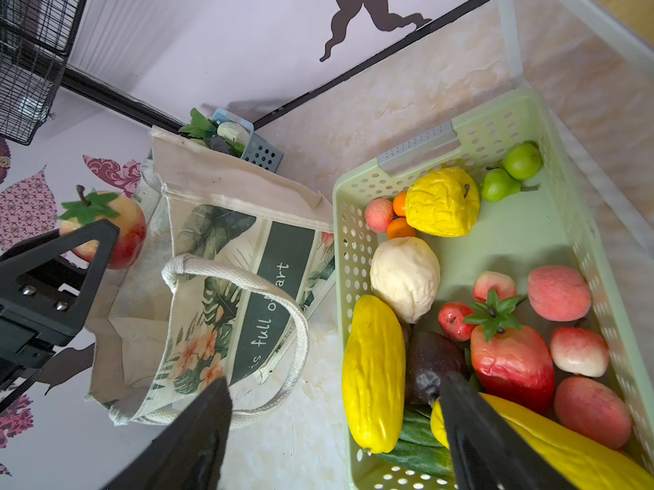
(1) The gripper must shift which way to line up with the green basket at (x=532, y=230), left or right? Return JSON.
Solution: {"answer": "right"}
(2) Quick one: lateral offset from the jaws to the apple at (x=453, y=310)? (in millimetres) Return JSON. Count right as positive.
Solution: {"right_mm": 115}
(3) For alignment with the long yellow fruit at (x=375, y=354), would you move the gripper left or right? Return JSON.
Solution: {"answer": "right"}
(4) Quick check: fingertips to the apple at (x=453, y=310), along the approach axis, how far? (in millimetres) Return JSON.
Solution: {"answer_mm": 138}
